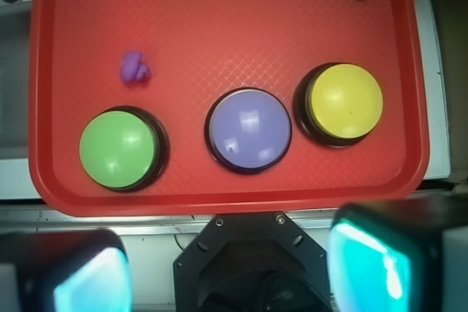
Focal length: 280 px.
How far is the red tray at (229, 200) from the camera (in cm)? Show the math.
Real size ~ 40.4 cm
Edges: (30, 80), (422, 80)
Apparent size = 422 - 30 = 392 px
Depth = focal length * real size / apparent size = 280 * 40.4 / 392 = 28.9 cm
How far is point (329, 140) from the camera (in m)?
0.26
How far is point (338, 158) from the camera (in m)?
0.28
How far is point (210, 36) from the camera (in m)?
0.28
